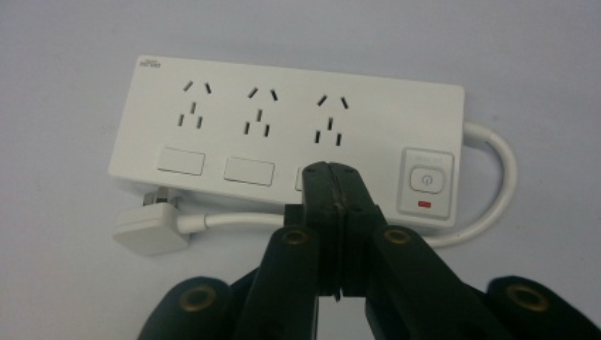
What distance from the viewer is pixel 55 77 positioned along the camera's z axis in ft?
0.800

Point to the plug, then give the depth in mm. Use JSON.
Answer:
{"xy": [145, 228], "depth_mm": 174}

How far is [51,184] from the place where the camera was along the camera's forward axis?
22.7cm

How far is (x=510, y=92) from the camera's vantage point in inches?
7.92

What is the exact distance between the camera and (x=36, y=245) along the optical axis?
21.9 cm

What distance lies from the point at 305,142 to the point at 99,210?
0.157 metres

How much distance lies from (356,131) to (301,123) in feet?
0.110

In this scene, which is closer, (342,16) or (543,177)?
(543,177)

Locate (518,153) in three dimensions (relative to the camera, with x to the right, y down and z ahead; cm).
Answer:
(13.8, -1.0, 19.4)

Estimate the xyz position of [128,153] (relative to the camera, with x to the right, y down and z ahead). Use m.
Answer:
(-0.110, -0.010, 0.197)

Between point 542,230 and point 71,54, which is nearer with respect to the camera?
point 542,230

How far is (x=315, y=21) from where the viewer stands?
0.744ft

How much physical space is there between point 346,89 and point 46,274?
0.793 feet

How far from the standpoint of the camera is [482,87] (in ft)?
0.669

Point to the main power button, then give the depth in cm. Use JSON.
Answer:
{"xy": [424, 179], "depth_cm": 17.1}

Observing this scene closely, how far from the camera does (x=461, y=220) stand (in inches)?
7.49

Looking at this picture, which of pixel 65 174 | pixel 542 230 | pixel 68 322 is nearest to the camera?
pixel 542 230

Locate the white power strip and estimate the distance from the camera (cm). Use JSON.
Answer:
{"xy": [284, 135], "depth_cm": 18.7}

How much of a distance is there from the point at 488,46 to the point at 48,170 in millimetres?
329

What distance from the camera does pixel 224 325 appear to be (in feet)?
0.174
